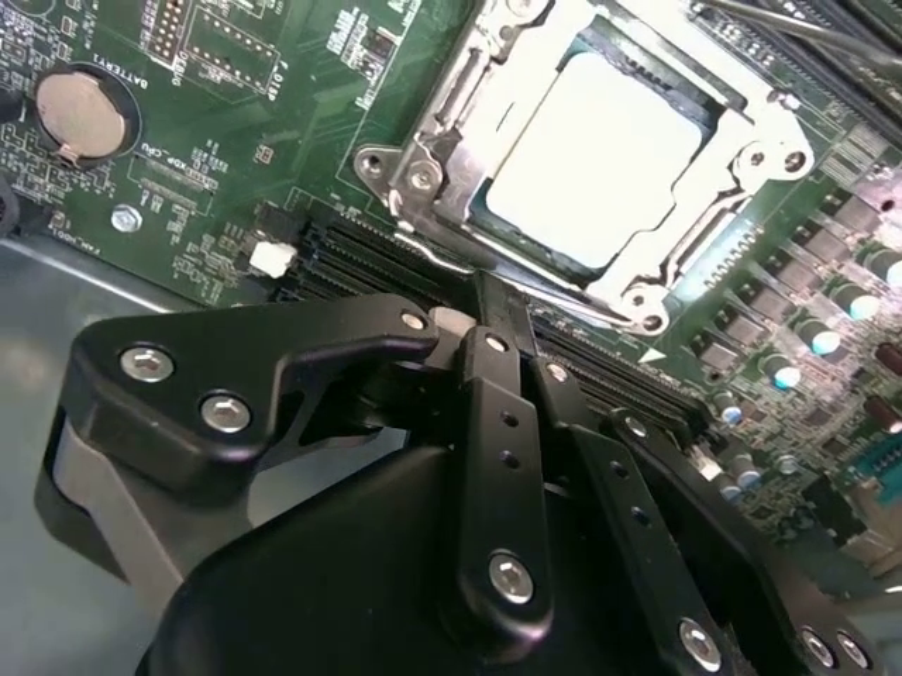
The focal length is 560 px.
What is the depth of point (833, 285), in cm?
16.4
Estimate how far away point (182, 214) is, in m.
0.153
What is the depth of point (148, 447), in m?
0.068
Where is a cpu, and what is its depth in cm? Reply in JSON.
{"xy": [598, 155], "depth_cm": 13.7}
